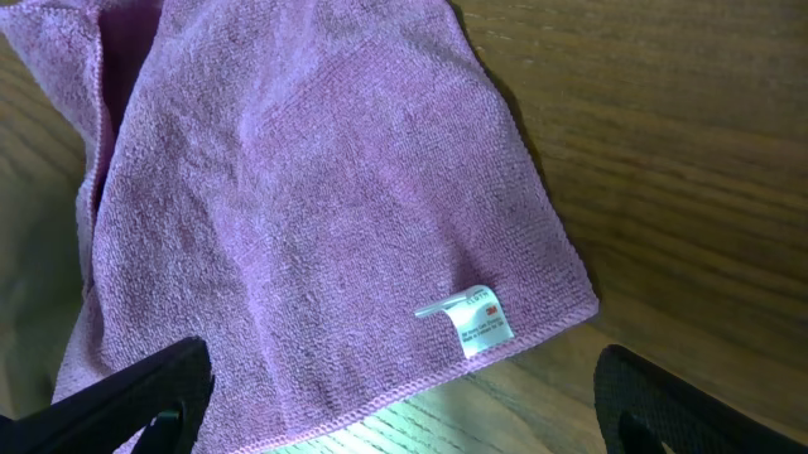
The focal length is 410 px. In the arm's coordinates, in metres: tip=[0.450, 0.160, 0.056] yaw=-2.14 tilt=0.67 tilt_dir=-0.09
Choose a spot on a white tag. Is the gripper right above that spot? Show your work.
White tag: at (472, 308)
Where the gripper would land: (458, 343)
Error right in the image ~ 0.006 m
Error up in the image ~ 0.013 m
Image right, in the arm's axes = (cos(yaw), sin(yaw)) = (cos(-2.14), sin(-2.14)) = (-0.539, -0.842)
Image up, in the arm's axes = (-sin(yaw), cos(yaw)) = (0.842, -0.539)
Move = error right * image right + error up * image up = 0.006 * (-0.539, -0.842) + 0.013 * (0.842, -0.539) = (0.008, -0.012) m
Goal = tip + move = (0.450, 0.160) + (0.008, -0.012) = (0.458, 0.148) m
Length of the move = sqrt(0.008**2 + (-0.012)**2) = 0.014 m
Lined up (within 0.02 m)? 0.014 < 0.02, so yes
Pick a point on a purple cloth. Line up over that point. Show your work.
Purple cloth: at (309, 194)
Where the gripper would land: (458, 343)
Error right in the image ~ -0.066 m
Error up in the image ~ 0.062 m
Image right, in the arm's axes = (cos(yaw), sin(yaw)) = (cos(-2.14), sin(-2.14)) = (-0.539, -0.842)
Image up, in the arm's axes = (-sin(yaw), cos(yaw)) = (0.842, -0.539)
Move = error right * image right + error up * image up = -0.066 * (-0.539, -0.842) + 0.062 * (0.842, -0.539) = (0.088, 0.022) m
Goal = tip + move = (0.450, 0.160) + (0.088, 0.022) = (0.538, 0.182) m
Length of the move = sqrt(0.088**2 + 0.022**2) = 0.091 m
Already lined up (within 0.02 m)? 0.091 >= 0.02, so no
